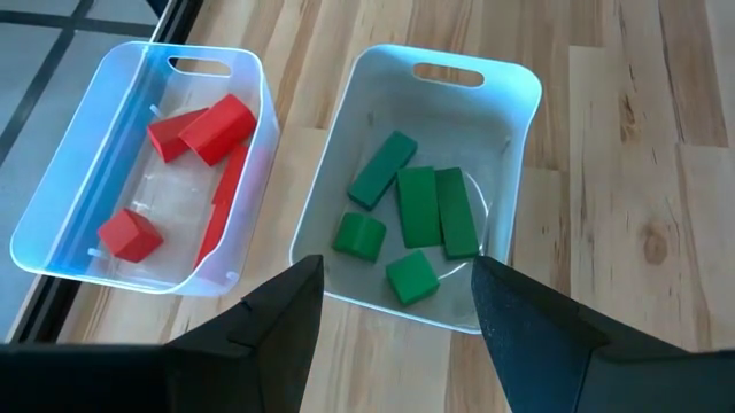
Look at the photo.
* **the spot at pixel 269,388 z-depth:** 62 mm.
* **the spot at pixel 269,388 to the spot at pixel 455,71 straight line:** 364 mm.
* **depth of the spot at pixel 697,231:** 300 mm.
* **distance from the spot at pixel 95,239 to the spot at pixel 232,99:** 169 mm.
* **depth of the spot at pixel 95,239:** 316 mm.
